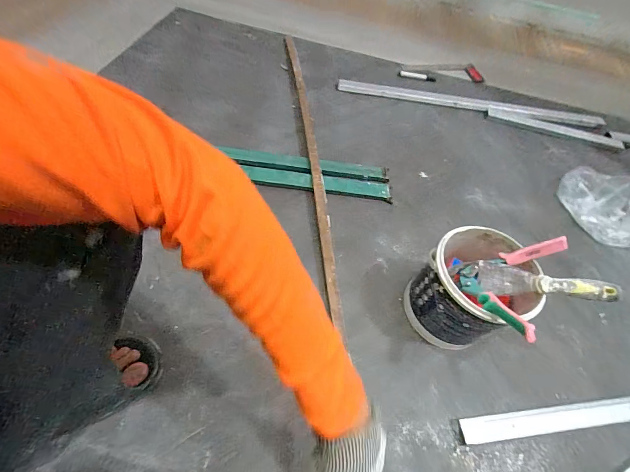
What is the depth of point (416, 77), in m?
1.173
